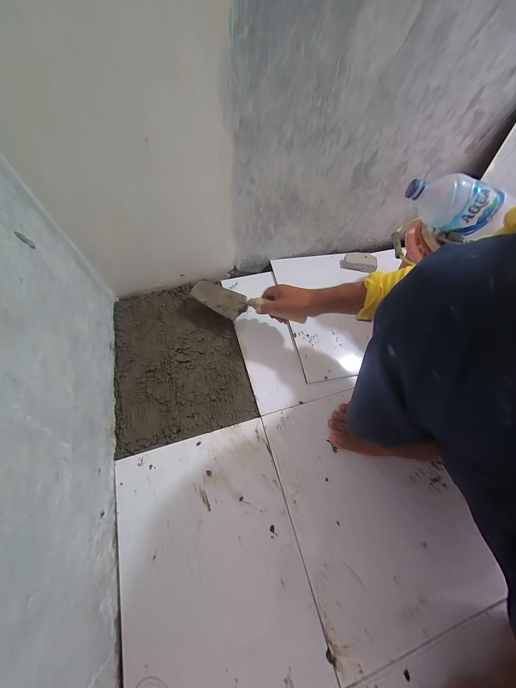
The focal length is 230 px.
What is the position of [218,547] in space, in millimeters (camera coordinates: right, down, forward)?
(-69, 353, 395)

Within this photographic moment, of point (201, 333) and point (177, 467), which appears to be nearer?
point (177, 467)

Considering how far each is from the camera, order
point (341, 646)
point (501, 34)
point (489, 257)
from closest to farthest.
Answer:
point (489, 257) → point (341, 646) → point (501, 34)

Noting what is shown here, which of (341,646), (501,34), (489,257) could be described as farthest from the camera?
(501,34)

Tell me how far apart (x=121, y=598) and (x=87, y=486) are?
18.9 centimetres

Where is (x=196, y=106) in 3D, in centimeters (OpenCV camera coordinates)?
(-9.7, -37.3, 35.8)

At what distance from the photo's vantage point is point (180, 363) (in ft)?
1.802

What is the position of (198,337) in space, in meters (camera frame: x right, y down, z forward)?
(-0.153, -0.017, 0.582)

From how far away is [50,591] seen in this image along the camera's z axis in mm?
254

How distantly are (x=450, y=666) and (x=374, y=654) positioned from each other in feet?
0.354

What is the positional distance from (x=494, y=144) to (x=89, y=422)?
3.683 ft

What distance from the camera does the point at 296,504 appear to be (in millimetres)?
431

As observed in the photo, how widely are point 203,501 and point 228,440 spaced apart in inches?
4.42

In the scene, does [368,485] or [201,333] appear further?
[201,333]

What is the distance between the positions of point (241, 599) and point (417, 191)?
2.544 ft

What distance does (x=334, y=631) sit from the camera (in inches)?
14.11

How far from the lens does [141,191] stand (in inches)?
17.93

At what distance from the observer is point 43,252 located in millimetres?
384

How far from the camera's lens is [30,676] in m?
0.216

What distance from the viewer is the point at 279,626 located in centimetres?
35.8

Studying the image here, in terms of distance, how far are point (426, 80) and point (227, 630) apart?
3.321 ft

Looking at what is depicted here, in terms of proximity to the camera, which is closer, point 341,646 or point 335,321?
point 341,646

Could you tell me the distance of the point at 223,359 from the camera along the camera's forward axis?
1.832ft
